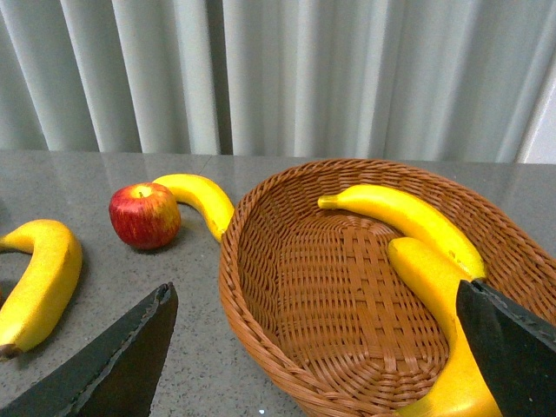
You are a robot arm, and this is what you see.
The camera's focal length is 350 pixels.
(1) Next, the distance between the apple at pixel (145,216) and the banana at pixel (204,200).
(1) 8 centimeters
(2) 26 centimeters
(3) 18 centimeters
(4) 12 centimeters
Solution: (1)
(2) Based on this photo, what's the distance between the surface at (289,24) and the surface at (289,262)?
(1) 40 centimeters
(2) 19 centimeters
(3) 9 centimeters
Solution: (1)
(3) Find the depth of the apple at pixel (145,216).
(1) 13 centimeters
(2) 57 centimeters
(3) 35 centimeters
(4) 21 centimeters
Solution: (3)
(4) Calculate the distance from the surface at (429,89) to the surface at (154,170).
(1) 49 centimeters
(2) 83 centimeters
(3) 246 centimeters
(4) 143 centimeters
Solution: (1)
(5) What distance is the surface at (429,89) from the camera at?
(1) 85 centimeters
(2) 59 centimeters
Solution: (2)
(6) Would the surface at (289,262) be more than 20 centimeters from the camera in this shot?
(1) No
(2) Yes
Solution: (2)
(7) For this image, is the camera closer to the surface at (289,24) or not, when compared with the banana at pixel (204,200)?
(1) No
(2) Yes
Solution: (1)
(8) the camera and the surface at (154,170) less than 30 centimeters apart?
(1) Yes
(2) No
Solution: (2)
